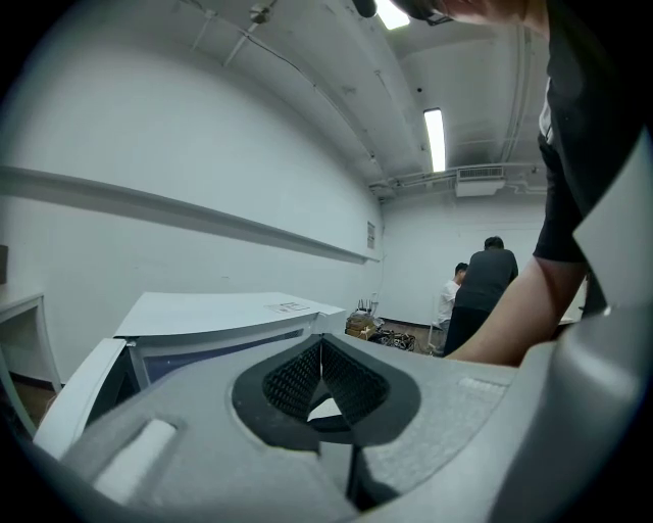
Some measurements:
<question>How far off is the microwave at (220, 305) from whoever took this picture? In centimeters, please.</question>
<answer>Its depth is about 29.1 centimeters.</answer>
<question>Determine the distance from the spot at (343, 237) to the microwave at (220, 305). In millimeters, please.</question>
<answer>The distance is about 2144 millimeters.</answer>
